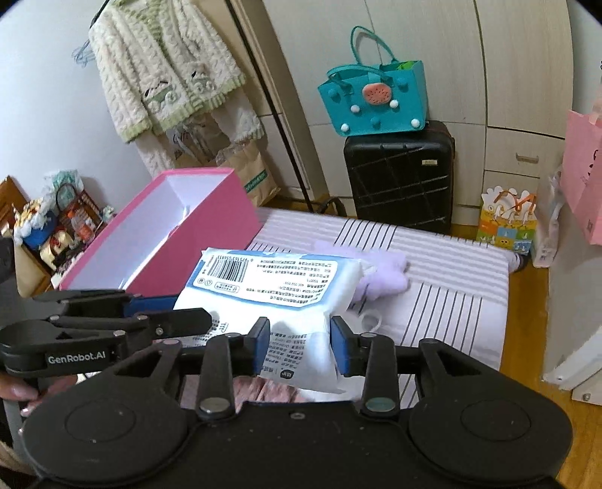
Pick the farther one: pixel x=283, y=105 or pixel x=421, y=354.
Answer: Pixel x=283, y=105.
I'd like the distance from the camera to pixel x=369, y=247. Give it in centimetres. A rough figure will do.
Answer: 33 cm, roughly.
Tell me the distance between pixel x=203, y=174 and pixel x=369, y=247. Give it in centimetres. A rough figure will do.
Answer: About 27 cm apart.
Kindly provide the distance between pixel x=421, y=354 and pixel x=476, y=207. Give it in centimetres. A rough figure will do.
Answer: Estimated: 119 cm.
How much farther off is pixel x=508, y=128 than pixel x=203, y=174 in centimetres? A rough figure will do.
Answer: Close to 27 cm.
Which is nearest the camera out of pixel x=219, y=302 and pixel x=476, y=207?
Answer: Going with pixel x=219, y=302.
